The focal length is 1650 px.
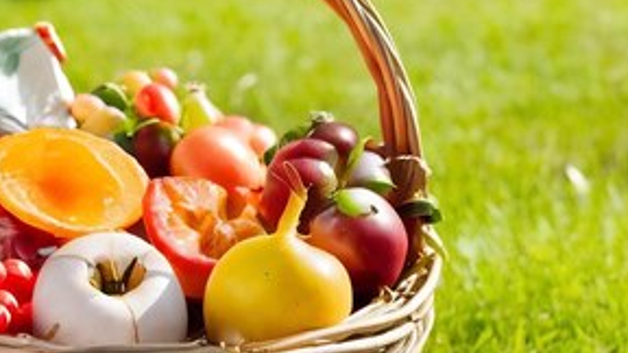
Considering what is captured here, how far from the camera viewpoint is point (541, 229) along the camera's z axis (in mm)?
3515

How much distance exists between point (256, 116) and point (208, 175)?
7.26ft

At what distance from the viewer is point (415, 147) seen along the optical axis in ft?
7.98

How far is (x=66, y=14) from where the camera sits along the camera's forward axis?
6.12 meters

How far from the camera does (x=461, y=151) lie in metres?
4.36

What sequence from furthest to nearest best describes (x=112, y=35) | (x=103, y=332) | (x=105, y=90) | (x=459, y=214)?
1. (x=112, y=35)
2. (x=459, y=214)
3. (x=105, y=90)
4. (x=103, y=332)

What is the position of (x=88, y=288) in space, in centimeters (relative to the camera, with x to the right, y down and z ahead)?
(-29, 14, 210)

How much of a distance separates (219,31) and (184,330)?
12.3 ft

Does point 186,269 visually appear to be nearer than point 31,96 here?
Yes

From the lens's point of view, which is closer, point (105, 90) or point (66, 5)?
point (105, 90)

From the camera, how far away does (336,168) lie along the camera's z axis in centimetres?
241

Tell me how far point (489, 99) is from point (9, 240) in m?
2.82

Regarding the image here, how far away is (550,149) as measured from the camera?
4440 millimetres

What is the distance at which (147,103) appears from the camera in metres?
2.77

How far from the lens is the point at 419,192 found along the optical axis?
2.44 metres

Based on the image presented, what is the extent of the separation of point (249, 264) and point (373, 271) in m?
0.23

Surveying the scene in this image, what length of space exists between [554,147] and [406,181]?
82.6 inches

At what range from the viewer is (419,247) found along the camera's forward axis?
2.44 meters

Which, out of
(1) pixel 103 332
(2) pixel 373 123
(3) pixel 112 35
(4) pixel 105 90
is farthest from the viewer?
(3) pixel 112 35

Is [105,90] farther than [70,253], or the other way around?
[105,90]

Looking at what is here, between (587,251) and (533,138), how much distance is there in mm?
1229

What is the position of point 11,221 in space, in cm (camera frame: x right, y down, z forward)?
(-45, 7, 248)

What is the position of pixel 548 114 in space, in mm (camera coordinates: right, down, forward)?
(691, -183, 4865)
